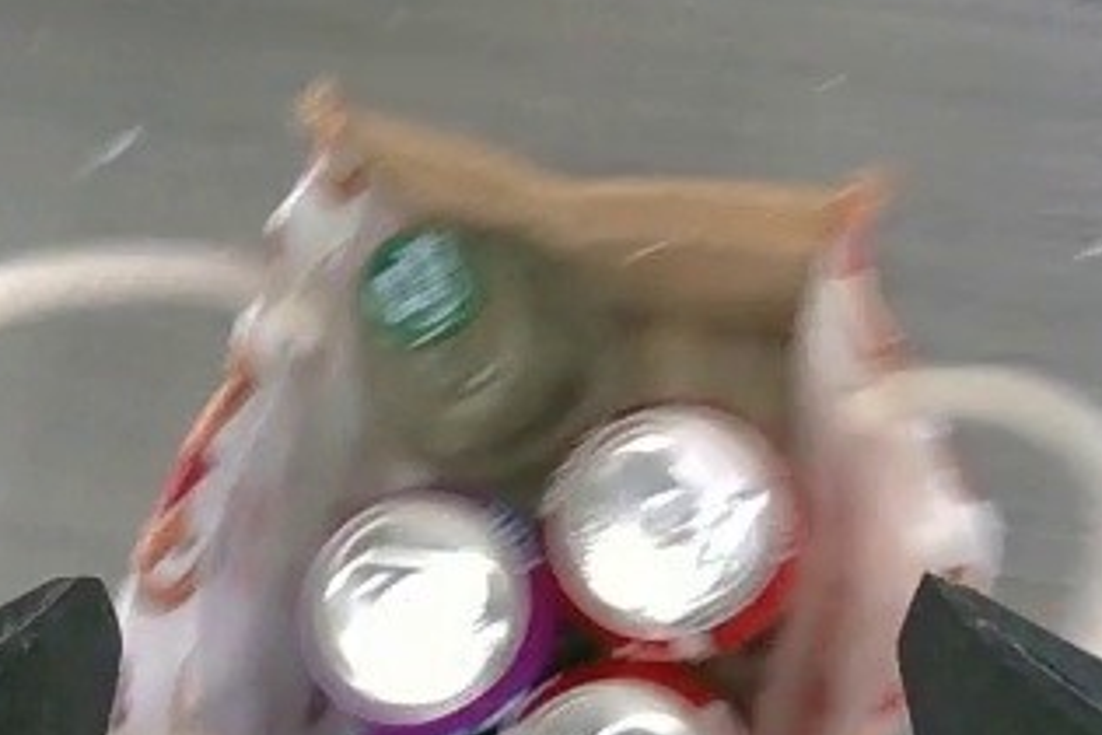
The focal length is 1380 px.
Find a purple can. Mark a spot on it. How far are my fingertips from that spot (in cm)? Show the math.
Where the fingertips would meet: pixel (503, 614), depth: about 14.9 cm
Purple can: pixel (428, 600), depth: about 33.4 cm
Ahead = object depth - fingertip depth = 33.4 - 14.9 = 18.5 cm
Right of the fingertips: about -2.1 cm
Down from the fingertips: about 1.9 cm
Distance = sqrt(ahead^2 + right^2 + down^2) = sqrt(18.5^2 + (-2.1)^2 + 1.9^2) = 18.7 cm
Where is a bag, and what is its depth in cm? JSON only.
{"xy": [739, 285], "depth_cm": 35.6}
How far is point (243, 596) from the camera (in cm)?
35.3
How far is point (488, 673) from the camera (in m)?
0.329
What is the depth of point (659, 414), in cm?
33.6
